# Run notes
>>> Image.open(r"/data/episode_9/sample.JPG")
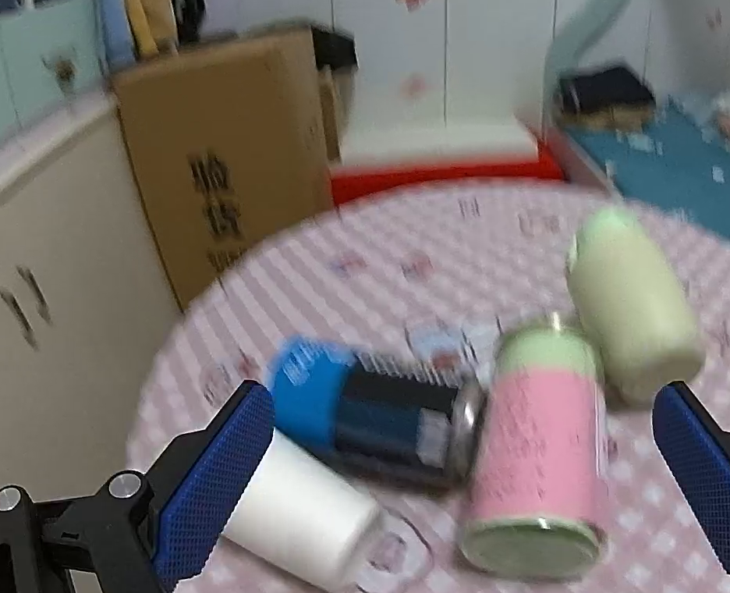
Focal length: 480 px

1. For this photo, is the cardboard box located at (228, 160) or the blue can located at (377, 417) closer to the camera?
The blue can.
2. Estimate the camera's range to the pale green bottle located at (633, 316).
25.5 cm.
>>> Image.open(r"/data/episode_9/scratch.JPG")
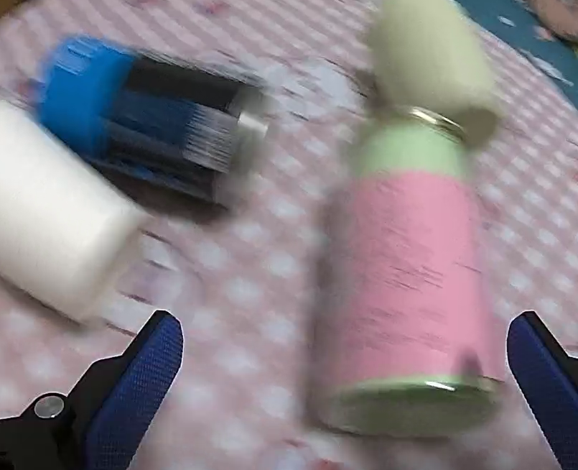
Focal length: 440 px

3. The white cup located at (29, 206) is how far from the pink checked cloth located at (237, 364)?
10.5 cm.
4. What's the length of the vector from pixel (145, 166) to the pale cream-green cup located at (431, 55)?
17.3 cm.
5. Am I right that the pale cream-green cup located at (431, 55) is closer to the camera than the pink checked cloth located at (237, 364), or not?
No.
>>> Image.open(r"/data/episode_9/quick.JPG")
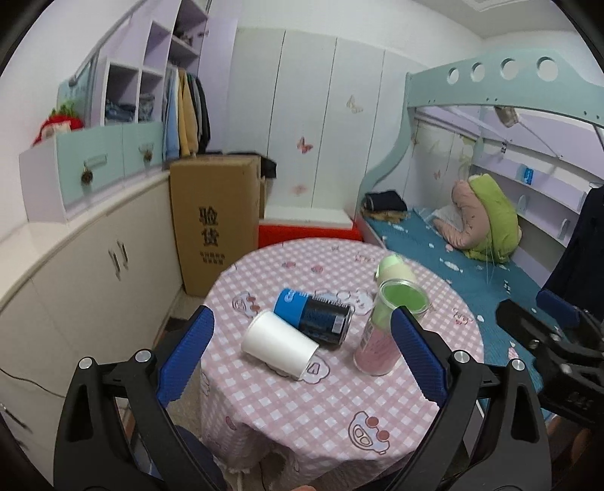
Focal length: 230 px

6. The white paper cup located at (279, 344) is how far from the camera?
26.9 cm.
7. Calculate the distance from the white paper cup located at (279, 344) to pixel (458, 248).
156.3 cm.
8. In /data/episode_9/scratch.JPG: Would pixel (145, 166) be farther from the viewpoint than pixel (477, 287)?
Yes.
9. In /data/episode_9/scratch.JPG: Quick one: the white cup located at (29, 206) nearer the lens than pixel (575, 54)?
Yes.
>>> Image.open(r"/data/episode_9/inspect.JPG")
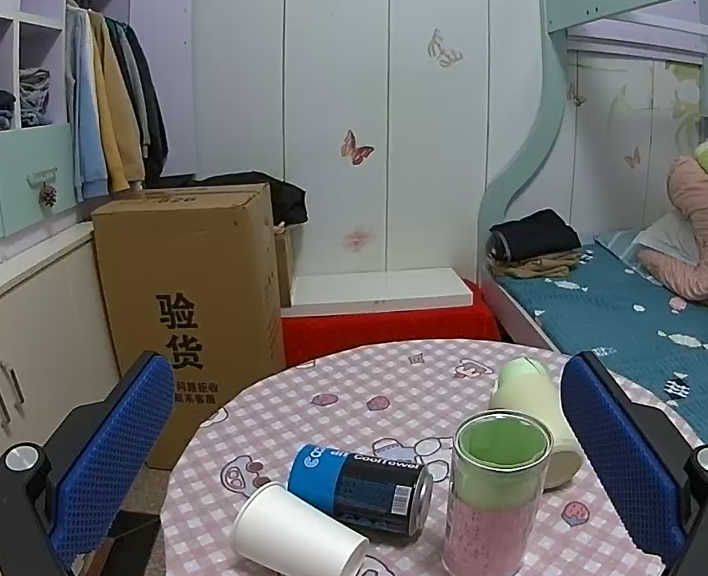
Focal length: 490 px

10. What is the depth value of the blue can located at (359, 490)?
37.4 cm.
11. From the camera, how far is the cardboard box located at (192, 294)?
120.5 cm.
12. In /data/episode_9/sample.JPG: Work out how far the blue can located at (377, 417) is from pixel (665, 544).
17.3 cm.
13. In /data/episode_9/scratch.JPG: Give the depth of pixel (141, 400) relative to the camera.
9.5 cm.
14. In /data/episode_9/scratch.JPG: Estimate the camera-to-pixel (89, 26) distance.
30.6 cm.
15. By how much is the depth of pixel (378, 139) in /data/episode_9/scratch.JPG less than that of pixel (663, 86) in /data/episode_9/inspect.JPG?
155.4 cm.
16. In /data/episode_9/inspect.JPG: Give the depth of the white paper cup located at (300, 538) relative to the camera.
32.6 cm.
